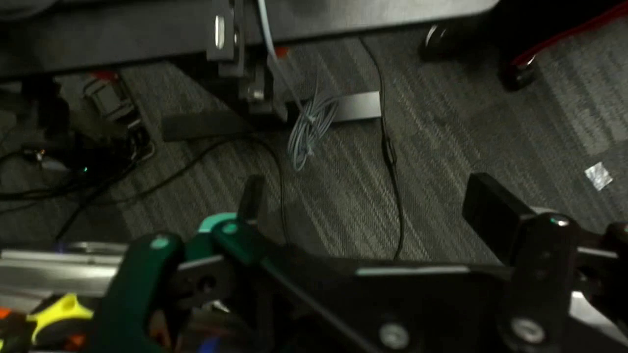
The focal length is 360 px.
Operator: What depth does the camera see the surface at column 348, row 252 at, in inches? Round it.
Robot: Roughly 39 in.
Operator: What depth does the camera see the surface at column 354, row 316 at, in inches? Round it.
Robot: Roughly 3 in.
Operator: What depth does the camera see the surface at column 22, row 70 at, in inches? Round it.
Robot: Roughly 12 in.
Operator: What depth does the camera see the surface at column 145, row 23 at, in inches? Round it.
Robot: Roughly 12 in.
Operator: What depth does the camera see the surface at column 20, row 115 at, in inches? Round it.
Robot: Roughly 14 in.
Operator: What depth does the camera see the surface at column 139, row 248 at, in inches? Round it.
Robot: Roughly 4 in.
